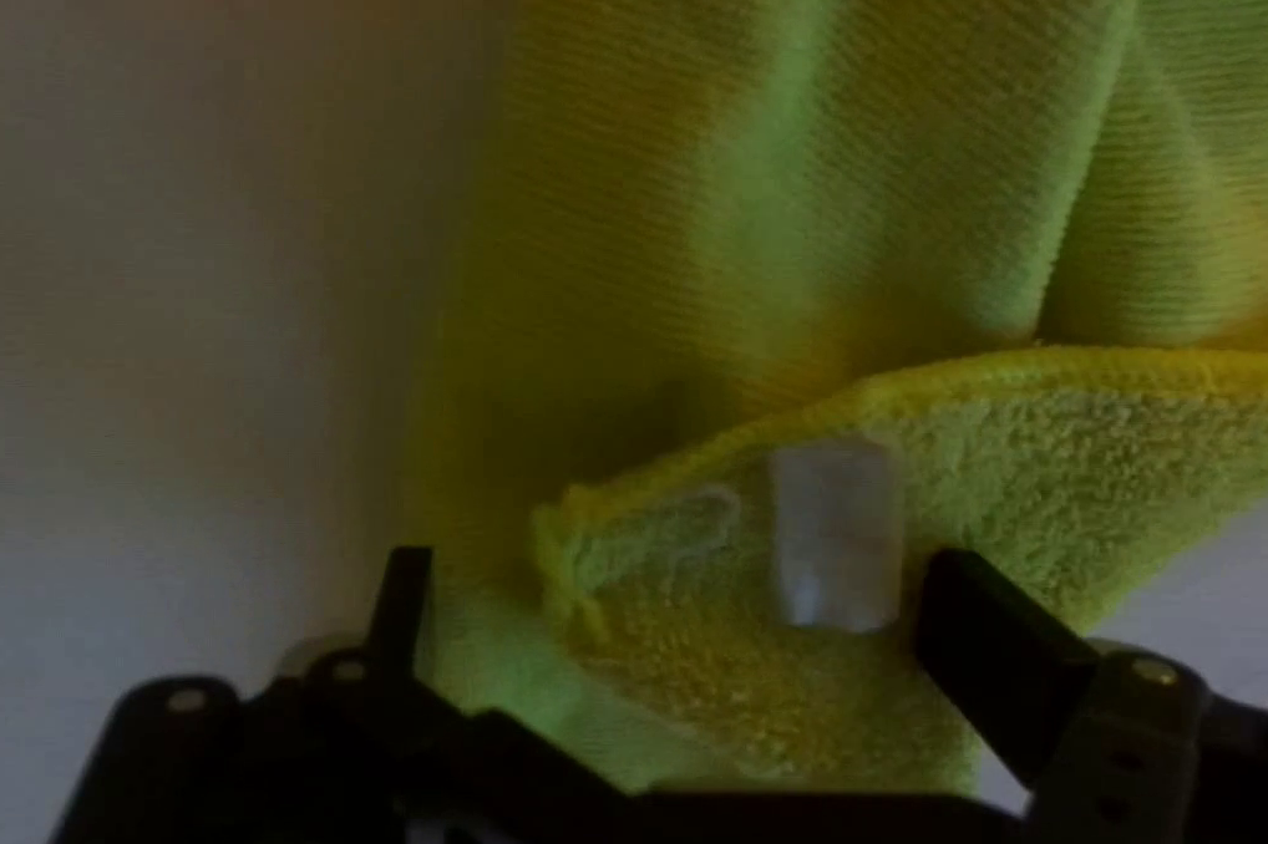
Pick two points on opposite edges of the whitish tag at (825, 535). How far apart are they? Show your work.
Physical span ~ 2.0 cm
Edge pixels: (773, 537), (903, 533)
Span in pixels = sqrt((903 - 773)**2 + (537 - 533)**2) = 130 px
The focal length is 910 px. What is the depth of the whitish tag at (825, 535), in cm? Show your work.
Distance from the camera = focal length * physical span / span in pixels = 910 * 2.0 / 130 = 14.0 cm
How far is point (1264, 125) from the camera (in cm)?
14.1
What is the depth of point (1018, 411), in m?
0.14
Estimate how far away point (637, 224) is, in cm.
13.7
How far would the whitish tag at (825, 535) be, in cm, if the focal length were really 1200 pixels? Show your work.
Distance from the camera = focal length * physical span / span in pixels = 1200 * 2.0 / 130 = 18.5 cm
